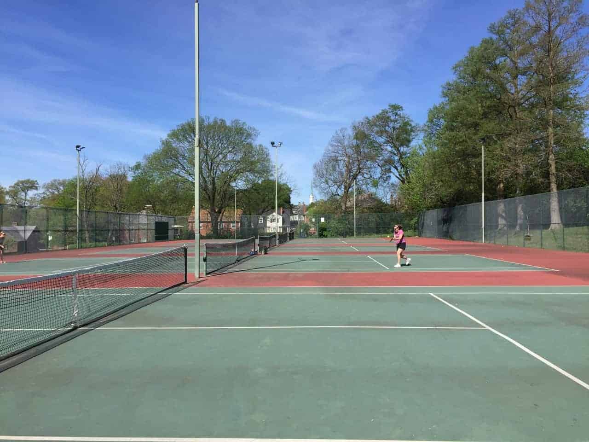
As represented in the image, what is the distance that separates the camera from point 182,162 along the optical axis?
169 ft

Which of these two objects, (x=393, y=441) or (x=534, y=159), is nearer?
(x=393, y=441)

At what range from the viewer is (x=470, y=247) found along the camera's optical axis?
101ft

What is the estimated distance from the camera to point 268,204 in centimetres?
6769

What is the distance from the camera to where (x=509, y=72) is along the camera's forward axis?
34.8m

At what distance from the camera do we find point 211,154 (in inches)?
2032

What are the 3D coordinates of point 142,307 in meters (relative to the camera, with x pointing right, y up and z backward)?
(-3.09, -1.76, -8.61)

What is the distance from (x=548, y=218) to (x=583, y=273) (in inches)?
565

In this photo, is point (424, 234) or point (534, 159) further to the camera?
point (424, 234)

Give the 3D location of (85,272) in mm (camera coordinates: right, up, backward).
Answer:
(-3720, -915, -7539)

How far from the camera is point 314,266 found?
17.5m

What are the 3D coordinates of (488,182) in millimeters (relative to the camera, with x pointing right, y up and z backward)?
(18819, 3728, -41031)

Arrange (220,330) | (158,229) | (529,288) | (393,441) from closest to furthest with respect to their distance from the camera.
(393,441) → (220,330) → (529,288) → (158,229)

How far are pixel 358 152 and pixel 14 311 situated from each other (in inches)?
2128

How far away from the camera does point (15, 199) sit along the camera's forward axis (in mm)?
72625

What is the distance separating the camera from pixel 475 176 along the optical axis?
126 feet

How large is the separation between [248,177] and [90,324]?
4722 centimetres

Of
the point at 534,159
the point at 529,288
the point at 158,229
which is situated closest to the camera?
the point at 529,288

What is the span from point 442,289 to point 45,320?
28.7ft

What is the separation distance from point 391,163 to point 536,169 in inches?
1230

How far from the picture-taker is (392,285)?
11578 millimetres

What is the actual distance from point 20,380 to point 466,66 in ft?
138

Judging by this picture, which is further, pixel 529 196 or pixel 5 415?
pixel 529 196
